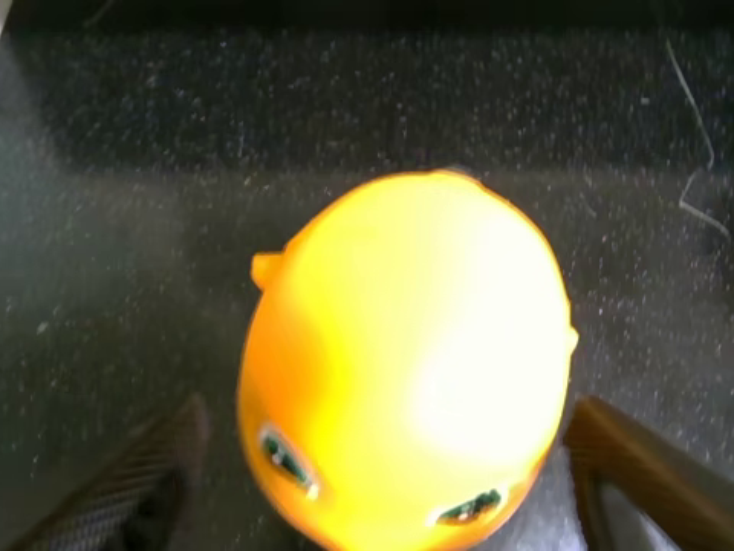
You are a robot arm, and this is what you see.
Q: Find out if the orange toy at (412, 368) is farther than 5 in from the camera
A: nope
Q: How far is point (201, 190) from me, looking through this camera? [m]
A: 0.235 m
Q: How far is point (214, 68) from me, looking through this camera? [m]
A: 0.263 m
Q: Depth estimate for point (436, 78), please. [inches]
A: 10.2 in
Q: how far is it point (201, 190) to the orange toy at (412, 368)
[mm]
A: 191 mm
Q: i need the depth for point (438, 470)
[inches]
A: 2.9 in
